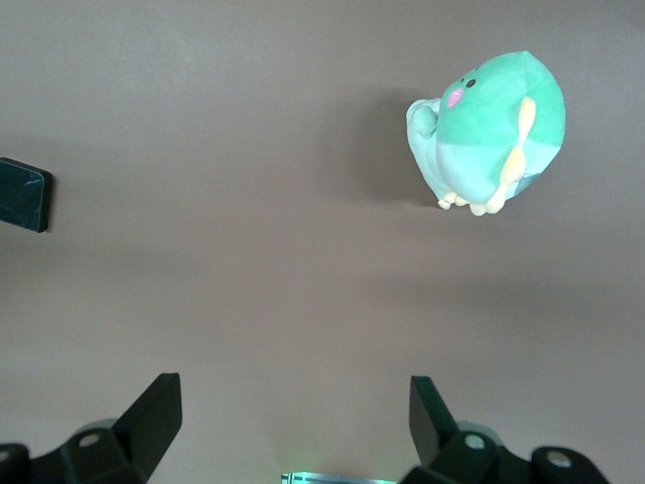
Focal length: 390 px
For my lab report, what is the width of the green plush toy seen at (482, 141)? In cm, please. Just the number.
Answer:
10.8
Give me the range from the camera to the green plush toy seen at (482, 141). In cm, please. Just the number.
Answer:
31.5
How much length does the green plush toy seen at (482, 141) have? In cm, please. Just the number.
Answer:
16.0
